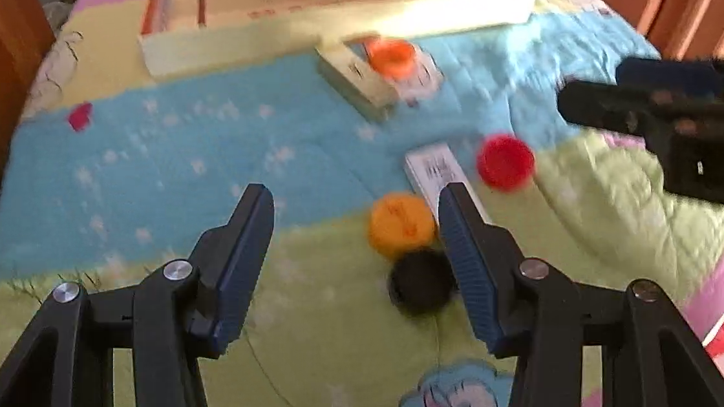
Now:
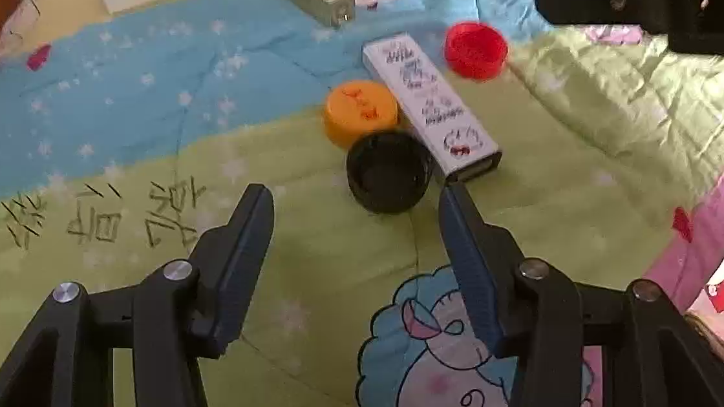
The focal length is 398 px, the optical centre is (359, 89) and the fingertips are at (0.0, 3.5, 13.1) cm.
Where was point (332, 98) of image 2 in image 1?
[378, 213]
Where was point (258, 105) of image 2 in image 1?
[307, 206]
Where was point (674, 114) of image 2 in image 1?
[673, 221]
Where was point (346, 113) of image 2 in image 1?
[390, 229]
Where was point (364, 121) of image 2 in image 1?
[406, 238]
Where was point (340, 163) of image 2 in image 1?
[381, 271]
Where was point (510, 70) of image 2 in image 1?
[534, 181]
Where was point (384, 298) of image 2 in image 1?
[411, 386]
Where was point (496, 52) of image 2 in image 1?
[523, 166]
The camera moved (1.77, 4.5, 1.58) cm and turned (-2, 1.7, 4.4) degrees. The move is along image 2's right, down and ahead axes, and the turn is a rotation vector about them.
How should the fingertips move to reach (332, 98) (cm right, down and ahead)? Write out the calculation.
Match in image 1: (378, 213)
Lens distortion: small
With the camera's turn undone = (378, 213) rotated by (2, -1.7, -4.4) degrees = (375, 196)
Parallax in y = 196 - 98 = 98 px
Pixels from centre = 196 - 89 = 107 px
Depth = (focal length × move down - pixels from centre × move ahead) / parallax = (398 × 4.5 - 107 × 1.58) / 98 = (1791 - 169.06) / 98 = 1621.94 / 98 = 16.6 cm
Right of the camera = (x - centre x) × depth / focal length = (332 - 359) × 16.6 / 398 = -1.1 cm
Down from the camera = (y - centre y) × depth / focal length = (98 - 89) × 16.6 / 398 = 0.4 cm
From the fingertips = (right, down, depth) - fingertips = (-1.1, 0.4, 16.6) - (0.0, 3.5, 13.1) = (-1.1, -3.1, 3.5) cm
Between the fingers? no
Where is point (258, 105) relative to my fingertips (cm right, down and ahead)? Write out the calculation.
Match in image 1: (307, 206)
Lens distortion: small
With the camera's turn undone = (307, 206) rotated by (2, -1.7, -4.4) degrees = (304, 196)
Parallax in y = 196 - 105 = 91 px
Pixels from centre = 196 - 89 = 107 px
Depth = (focal length × move down - pixels from centre × move ahead) / parallax = (398 × 4.5 - 107 × 1.58) / 91 = (1791 - 169.06) / 91 = 1621.94 / 91 = 17.8 cm
Right of the camera = (x - centre x) × depth / focal length = (258 - 359) × 17.8 / 398 = -4.5 cm
Down from the camera = (y - centre y) × depth / focal length = (105 - 89) × 17.8 / 398 = 0.7 cm
From the fingertips = (right, down, depth) - fingertips = (-4.5, 0.7, 17.8) - (0.0, 3.5, 13.1) = (-4.5, -2.8, 4.7) cm
Between the fingers? no
